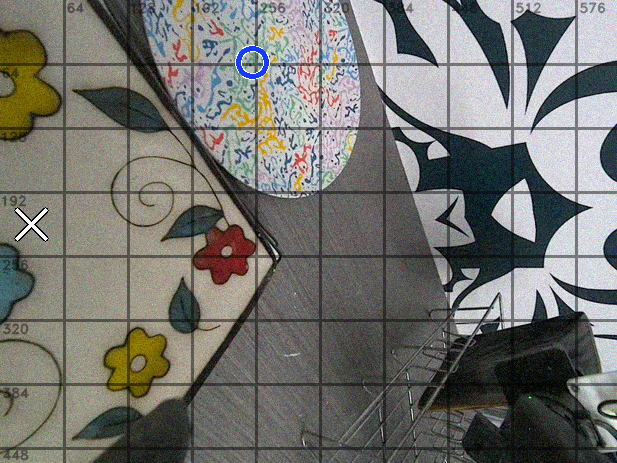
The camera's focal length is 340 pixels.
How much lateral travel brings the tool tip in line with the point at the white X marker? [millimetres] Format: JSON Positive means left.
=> {"left_mm": 148}
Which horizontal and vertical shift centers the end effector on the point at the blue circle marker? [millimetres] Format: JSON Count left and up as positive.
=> {"left_mm": 79, "up_mm": 74}
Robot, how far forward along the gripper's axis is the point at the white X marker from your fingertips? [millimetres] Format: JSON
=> {"answer_mm": 86}
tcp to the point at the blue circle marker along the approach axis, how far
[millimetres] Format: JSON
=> {"answer_mm": 274}
